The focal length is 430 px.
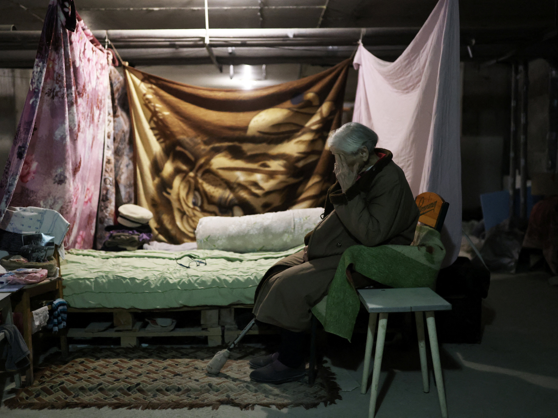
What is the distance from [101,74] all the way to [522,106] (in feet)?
16.8

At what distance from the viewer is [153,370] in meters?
2.39

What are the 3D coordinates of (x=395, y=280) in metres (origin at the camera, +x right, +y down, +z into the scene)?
(0.58, 0.35, 2.11)

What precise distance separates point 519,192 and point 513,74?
159 centimetres

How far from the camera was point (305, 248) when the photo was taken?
102 inches

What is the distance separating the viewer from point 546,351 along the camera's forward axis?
269 cm

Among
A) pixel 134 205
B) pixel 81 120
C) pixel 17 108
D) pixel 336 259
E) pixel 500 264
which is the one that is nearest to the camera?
pixel 336 259

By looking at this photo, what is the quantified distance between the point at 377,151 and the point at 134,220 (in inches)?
88.9

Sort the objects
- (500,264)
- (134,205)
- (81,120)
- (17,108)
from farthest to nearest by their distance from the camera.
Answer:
(17,108)
(500,264)
(134,205)
(81,120)

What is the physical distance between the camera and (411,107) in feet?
9.60

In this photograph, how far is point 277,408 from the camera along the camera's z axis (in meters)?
2.04

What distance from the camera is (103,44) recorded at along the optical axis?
148 inches

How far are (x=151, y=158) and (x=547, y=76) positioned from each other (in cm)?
522

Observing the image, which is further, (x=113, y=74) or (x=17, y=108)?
(x=17, y=108)

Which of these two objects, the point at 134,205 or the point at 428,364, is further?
the point at 134,205

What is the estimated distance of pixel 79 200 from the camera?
3.25 meters

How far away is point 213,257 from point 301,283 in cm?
119

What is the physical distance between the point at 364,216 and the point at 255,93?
2.30 meters

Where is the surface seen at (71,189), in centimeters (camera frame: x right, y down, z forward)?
(-149, -14, 305)

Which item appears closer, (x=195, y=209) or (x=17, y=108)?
(x=195, y=209)

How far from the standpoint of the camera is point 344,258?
2.06 metres

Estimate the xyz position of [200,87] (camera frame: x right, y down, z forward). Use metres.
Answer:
(-0.74, -1.13, 3.99)

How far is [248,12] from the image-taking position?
14.9ft
